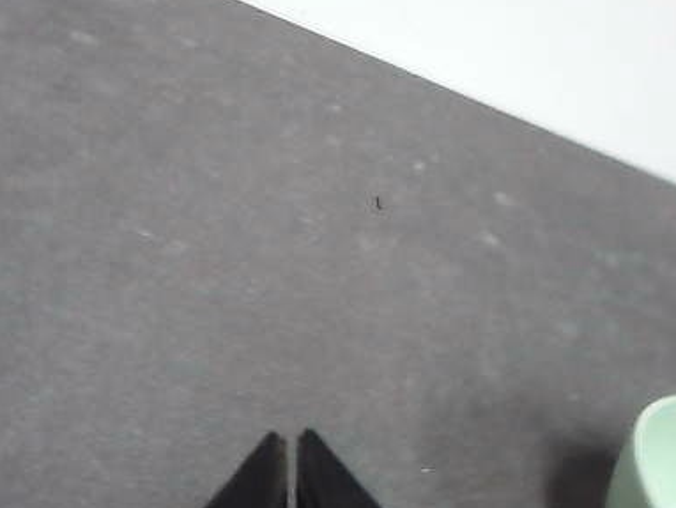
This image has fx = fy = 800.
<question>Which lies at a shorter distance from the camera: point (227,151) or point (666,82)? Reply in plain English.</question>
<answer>Point (227,151), I think.</answer>
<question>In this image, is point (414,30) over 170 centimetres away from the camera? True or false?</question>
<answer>false</answer>
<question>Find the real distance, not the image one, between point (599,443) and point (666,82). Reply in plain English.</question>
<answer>Estimated: 44.0 centimetres.</answer>
